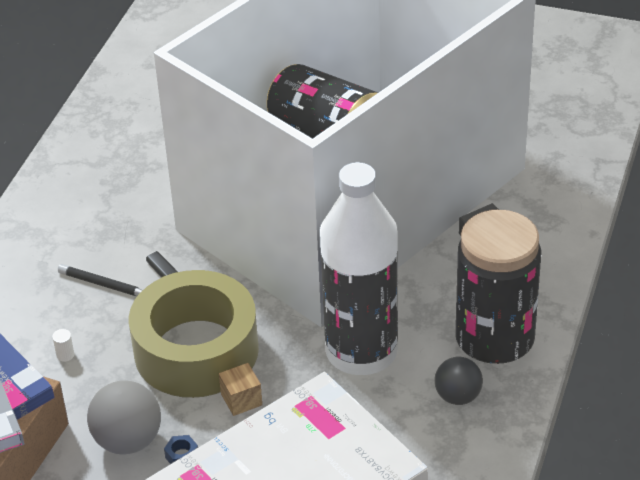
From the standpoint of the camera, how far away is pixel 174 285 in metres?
1.589

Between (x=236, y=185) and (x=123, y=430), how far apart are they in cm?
25.8

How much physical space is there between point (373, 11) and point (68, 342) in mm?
477

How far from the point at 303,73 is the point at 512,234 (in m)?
0.293

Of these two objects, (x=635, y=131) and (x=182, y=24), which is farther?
(x=182, y=24)

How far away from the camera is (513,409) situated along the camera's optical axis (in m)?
1.530

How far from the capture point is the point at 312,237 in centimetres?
153.6

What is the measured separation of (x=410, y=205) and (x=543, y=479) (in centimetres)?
97.5

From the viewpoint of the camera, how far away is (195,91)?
1.546 meters

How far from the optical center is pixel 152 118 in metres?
1.841

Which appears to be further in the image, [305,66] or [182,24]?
[182,24]

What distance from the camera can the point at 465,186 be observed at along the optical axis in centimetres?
168.7

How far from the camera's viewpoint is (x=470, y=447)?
150.0 cm

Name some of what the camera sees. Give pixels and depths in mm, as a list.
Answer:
- cap (63, 345): 1576 mm
- jar (497, 286): 1494 mm

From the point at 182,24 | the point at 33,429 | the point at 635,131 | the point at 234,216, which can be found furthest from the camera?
the point at 182,24

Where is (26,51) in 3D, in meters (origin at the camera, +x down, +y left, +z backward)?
(-0.357, 0.556, -3.276)

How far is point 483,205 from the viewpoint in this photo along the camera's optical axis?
172.4 cm

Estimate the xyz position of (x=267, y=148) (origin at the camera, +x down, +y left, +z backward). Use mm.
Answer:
(-80, 46, -1511)
